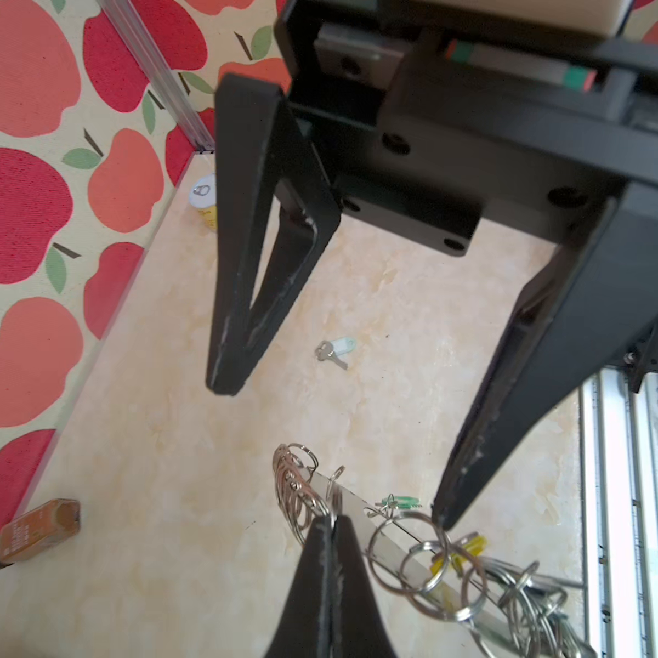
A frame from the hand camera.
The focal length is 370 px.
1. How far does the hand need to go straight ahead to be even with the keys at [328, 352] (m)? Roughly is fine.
0.38 m
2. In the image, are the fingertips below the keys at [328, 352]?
yes
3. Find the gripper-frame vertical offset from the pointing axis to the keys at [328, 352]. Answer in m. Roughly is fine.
0.18 m down
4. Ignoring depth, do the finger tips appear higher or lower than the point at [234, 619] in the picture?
higher
